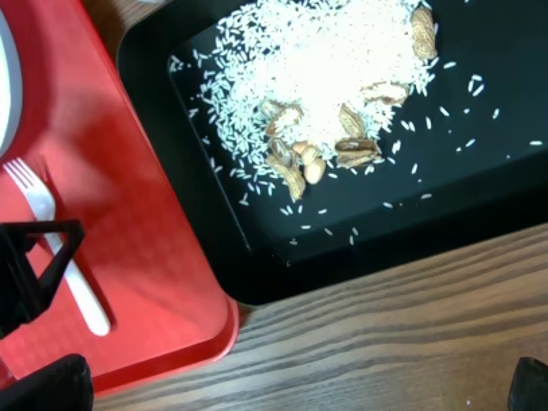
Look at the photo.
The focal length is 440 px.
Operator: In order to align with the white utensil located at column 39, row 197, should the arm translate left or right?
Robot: Pretty sure it's left.
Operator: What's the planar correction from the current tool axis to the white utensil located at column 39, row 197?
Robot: Go 21.0cm to the left and 5.8cm down.
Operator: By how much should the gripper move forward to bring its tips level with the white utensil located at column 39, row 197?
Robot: 24.9cm from the fingertips.
